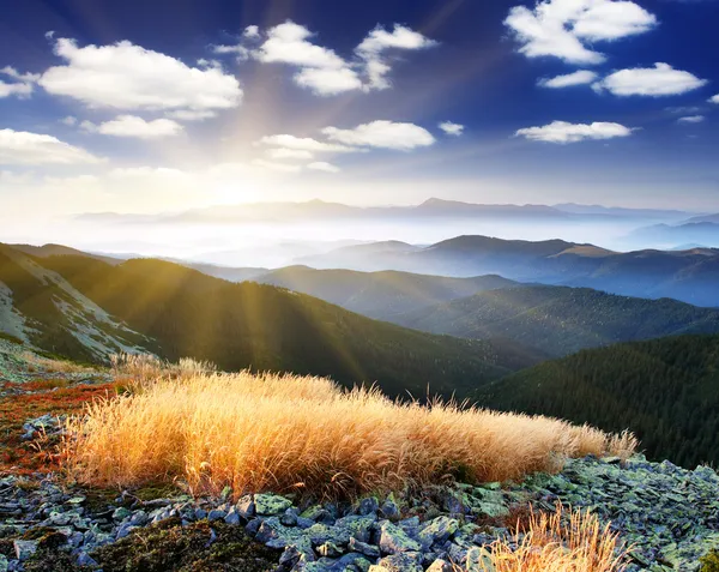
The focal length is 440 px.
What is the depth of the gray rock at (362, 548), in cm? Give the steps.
Edge pixels: (348, 542), (380, 554)
Real size ≈ 32.1 cm
Size in pixels = sqrt((380 - 348)^2 + (554 - 542)^2) = 34 px
Depth = focal length * real size / size in pixels = 440 * 32.1 / 34 = 415.4 cm
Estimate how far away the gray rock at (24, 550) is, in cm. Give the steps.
Edge pixels: (13, 544), (38, 544)
Real size ≈ 22.7 cm
Size in pixels = 38 - 13 = 25 px
Depth = focal length * real size / size in pixels = 440 * 22.7 / 25 = 399.5 cm
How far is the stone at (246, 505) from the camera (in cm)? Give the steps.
Edge pixels: (245, 495), (245, 519)
Real size ≈ 26.0 cm
Size in pixels = 519 - 495 = 24 px
Depth = focal length * real size / size in pixels = 440 * 26.0 / 24 = 476.7 cm
